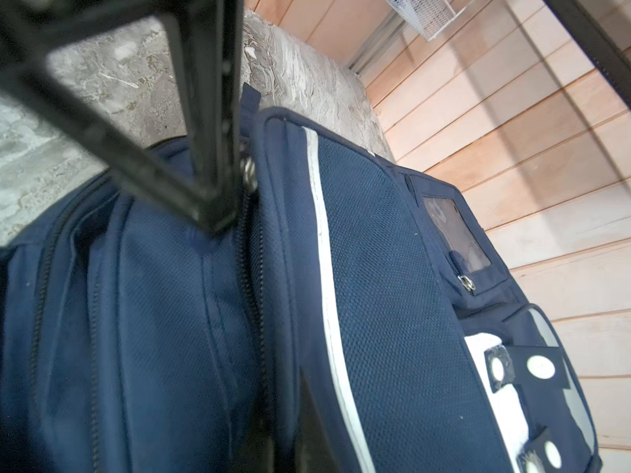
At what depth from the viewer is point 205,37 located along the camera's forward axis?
6.1 cm

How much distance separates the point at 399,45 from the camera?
586 millimetres

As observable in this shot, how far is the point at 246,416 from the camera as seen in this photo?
79 mm

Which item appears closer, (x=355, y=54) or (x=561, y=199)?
(x=561, y=199)

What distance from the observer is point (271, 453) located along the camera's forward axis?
6.0 centimetres

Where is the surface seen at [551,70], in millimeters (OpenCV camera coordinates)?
(341, -228, 435)

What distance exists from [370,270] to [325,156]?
6.2 centimetres

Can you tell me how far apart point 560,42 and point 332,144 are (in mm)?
486

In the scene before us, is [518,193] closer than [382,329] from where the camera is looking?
No

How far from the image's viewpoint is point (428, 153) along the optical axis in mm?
545

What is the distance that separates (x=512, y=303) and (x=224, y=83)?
0.291 metres

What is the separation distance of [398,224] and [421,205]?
9.6 centimetres

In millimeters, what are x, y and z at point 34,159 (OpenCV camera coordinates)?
(-185, -48, 150)

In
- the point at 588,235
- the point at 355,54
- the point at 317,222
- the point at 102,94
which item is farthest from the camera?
the point at 355,54

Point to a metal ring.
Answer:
(247,172)

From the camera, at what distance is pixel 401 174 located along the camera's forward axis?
267 millimetres

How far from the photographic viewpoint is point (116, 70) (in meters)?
0.212

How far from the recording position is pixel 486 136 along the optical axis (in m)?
0.486
